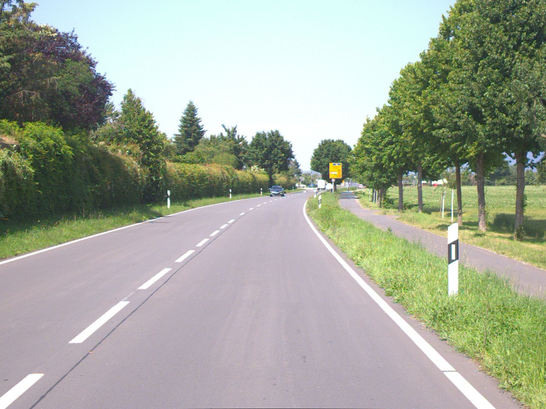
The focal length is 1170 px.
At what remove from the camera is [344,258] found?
25.0m

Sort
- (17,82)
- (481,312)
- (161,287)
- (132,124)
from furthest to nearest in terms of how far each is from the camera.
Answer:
(132,124) > (17,82) > (161,287) > (481,312)

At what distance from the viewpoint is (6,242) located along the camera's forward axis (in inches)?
994

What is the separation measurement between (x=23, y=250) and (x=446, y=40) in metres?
34.2

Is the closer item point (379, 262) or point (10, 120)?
point (379, 262)

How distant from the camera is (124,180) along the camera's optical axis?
5302 cm

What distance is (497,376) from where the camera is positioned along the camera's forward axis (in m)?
9.32

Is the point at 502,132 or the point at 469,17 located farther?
the point at 469,17

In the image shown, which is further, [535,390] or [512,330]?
[512,330]

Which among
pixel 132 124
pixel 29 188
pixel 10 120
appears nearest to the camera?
pixel 29 188

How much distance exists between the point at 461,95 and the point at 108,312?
35314 mm

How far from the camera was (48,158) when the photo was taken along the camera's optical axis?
3808 cm

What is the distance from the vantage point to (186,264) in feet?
72.7

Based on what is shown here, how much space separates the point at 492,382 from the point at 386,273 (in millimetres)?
9749

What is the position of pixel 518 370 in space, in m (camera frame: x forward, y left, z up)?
(8.83, -1.86, -1.25)

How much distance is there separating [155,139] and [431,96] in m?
20.4

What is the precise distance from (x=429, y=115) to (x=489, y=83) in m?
8.56

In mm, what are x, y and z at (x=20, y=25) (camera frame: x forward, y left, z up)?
(40326, 8721, 6152)

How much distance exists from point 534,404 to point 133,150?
56.9 m

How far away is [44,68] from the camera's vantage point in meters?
42.6

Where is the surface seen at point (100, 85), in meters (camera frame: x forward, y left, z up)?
(47.63, 7.05, 4.82)

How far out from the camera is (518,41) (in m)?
45.3

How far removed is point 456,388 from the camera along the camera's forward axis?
8838 mm
